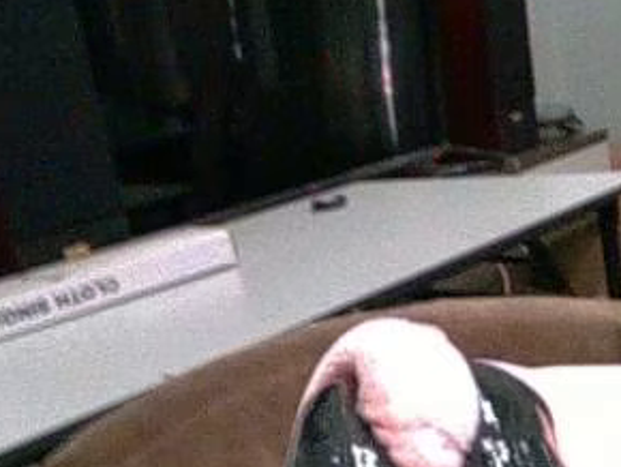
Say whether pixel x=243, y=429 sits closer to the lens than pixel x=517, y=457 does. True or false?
False

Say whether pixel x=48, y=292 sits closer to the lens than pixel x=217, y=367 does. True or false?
False

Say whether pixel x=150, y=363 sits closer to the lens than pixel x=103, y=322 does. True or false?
True

